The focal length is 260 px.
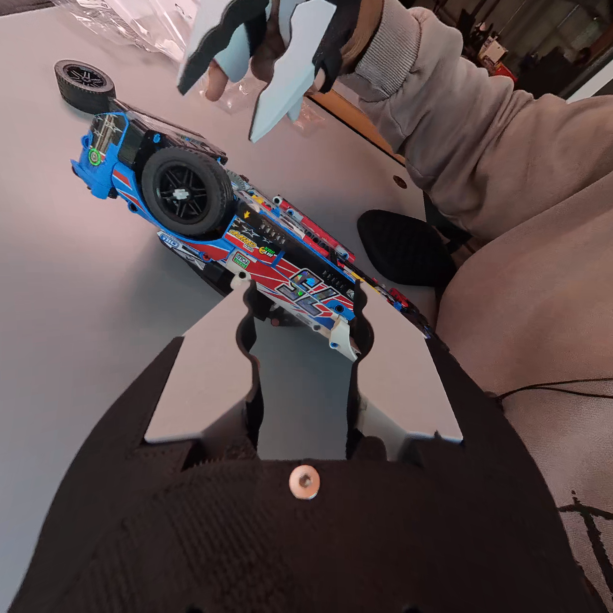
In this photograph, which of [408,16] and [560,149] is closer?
[408,16]

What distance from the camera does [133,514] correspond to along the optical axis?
4.6 cm

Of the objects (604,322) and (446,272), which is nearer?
(604,322)

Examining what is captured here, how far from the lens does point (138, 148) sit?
0.450 feet

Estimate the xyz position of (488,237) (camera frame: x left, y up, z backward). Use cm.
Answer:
(-25.5, 9.7, -36.0)

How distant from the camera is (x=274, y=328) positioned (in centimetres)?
23.7

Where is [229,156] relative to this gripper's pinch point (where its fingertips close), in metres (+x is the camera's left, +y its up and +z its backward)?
(0.095, 0.171, -0.165)

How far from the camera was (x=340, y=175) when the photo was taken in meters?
0.420

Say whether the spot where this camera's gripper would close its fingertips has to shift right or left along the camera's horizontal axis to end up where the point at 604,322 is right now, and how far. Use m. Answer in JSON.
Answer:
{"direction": "right", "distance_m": 0.233}

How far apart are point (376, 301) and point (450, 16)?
6.324 meters

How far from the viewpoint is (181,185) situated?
137 millimetres

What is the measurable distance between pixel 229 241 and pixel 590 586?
294 millimetres

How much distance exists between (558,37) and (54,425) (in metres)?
6.768

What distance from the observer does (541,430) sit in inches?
8.00

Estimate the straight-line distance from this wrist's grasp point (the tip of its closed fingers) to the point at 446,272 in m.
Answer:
0.332

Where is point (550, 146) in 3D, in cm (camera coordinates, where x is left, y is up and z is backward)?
(-27.1, 17.7, -28.5)

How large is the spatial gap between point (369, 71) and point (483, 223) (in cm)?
23.6

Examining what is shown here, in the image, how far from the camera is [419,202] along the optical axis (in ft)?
1.696

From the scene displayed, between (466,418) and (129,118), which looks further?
(129,118)

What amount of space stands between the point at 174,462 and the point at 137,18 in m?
0.497

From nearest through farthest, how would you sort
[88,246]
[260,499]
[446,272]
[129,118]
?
[260,499] → [129,118] → [88,246] → [446,272]

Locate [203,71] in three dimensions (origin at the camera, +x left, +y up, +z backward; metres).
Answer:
(0.076, 0.173, -0.190)

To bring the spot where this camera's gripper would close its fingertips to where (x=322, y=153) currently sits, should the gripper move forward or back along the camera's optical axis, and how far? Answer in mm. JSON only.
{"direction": "forward", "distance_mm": 273}

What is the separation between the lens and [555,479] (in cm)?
18.7

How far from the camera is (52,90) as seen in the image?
9.60 inches

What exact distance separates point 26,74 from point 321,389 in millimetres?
399

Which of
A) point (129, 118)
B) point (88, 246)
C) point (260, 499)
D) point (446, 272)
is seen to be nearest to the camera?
point (260, 499)
